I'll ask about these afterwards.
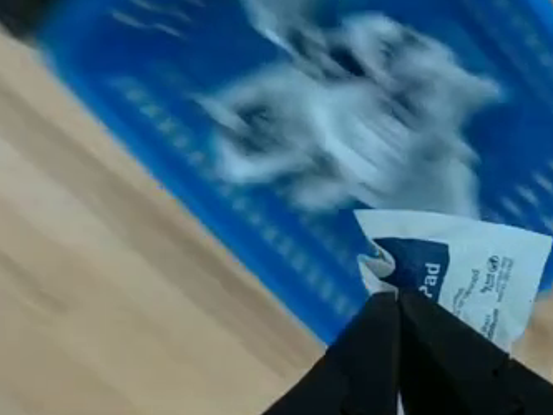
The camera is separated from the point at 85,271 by 25 cm.
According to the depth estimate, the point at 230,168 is 19 cm from the camera.
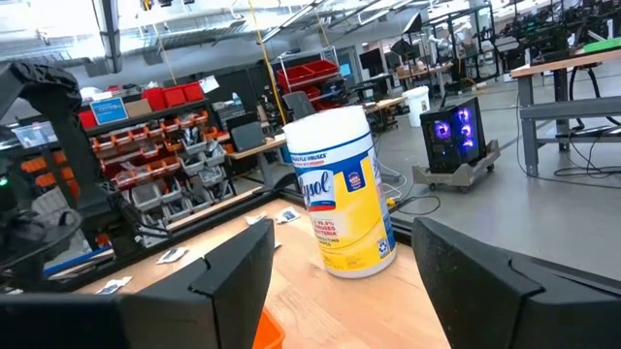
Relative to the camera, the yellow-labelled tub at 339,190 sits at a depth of 38 cm.
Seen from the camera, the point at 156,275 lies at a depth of 60 cm.
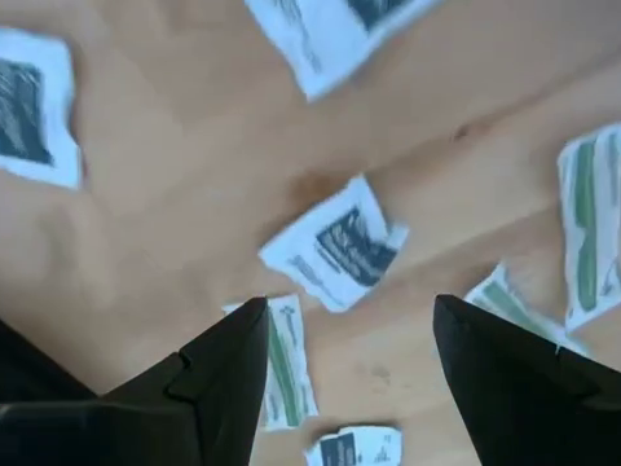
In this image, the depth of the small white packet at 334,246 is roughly 16 cm.
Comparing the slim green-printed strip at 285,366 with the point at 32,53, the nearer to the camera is the point at 32,53.
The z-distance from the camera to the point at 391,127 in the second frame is 468 cm.
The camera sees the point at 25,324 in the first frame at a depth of 27 cm.
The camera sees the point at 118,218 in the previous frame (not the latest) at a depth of 65 cm.
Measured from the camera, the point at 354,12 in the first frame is 19 cm away.
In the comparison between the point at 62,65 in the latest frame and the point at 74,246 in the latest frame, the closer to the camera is the point at 62,65 in the latest frame.
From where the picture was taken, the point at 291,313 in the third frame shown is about 19 cm away.
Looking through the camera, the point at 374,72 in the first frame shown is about 19 cm away.
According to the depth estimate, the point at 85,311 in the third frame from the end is 26 cm from the camera.
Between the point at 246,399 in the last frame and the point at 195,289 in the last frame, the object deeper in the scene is the point at 195,289 in the last frame.
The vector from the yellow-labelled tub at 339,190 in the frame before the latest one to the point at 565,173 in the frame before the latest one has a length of 251 cm.
